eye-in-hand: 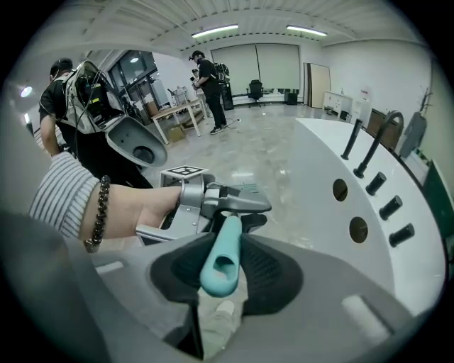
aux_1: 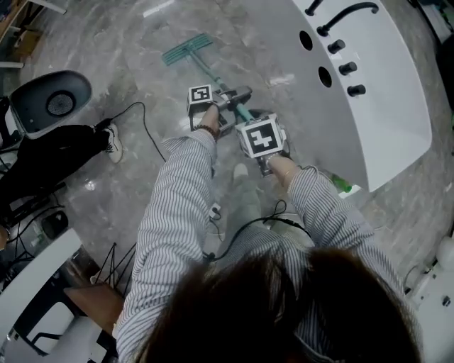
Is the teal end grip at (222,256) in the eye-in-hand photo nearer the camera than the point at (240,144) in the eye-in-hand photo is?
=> yes
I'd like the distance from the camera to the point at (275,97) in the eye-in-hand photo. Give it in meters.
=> 3.71 metres
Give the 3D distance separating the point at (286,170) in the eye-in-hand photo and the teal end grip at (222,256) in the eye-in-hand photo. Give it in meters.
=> 1.23 metres
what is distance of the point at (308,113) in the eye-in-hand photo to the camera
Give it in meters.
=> 2.60 metres
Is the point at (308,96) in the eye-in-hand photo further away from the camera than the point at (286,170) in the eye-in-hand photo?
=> yes
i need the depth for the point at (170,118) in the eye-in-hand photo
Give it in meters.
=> 3.81 metres
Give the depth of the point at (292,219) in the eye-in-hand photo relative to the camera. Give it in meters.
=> 0.75 metres
